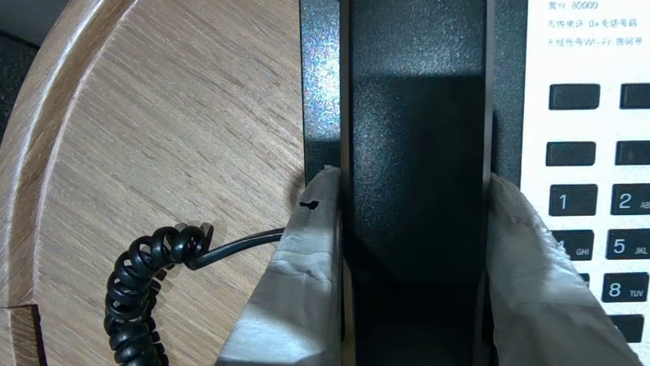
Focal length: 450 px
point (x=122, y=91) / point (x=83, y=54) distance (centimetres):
2.1
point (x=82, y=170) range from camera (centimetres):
20.3
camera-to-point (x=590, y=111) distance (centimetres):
13.1
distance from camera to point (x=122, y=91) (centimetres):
20.0
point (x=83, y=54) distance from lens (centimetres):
20.0
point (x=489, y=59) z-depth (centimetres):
8.5
